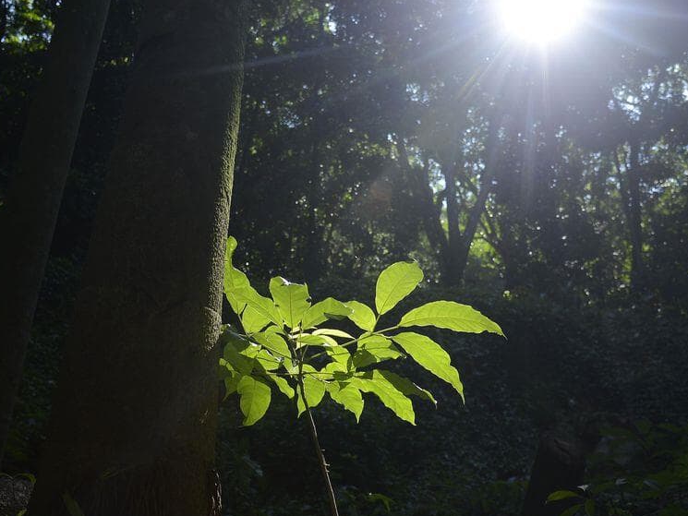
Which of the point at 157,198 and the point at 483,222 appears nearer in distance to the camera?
the point at 157,198

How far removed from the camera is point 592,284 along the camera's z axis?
21679mm

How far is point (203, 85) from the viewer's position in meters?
1.80

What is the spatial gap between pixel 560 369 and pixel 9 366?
11.6 meters

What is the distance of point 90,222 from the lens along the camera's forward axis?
14364mm

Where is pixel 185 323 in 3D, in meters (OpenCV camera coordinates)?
(-0.40, 0.17, 1.59)

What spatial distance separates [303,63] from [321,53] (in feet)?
2.09

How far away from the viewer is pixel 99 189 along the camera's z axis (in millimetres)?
14249

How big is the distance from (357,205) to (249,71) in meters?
5.89

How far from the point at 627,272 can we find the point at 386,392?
82.7ft

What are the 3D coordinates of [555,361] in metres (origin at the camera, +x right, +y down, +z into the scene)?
(4.42, 2.17, 13.42)

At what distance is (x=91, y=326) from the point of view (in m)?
1.57

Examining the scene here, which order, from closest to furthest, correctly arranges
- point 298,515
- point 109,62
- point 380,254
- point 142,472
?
1. point 142,472
2. point 298,515
3. point 109,62
4. point 380,254

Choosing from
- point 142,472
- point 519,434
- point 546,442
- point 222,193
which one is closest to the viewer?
point 142,472

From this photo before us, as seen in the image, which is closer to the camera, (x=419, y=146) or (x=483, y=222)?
(x=419, y=146)

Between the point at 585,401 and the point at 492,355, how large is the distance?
1.98m

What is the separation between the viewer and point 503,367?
507 inches

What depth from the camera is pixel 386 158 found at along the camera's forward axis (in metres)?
21.1

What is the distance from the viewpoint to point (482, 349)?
13.0 m

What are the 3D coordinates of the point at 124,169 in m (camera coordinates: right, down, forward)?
(-0.60, -0.24, 1.71)

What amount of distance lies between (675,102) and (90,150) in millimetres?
19147

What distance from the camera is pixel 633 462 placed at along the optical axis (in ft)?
28.1

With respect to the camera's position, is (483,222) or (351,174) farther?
(483,222)
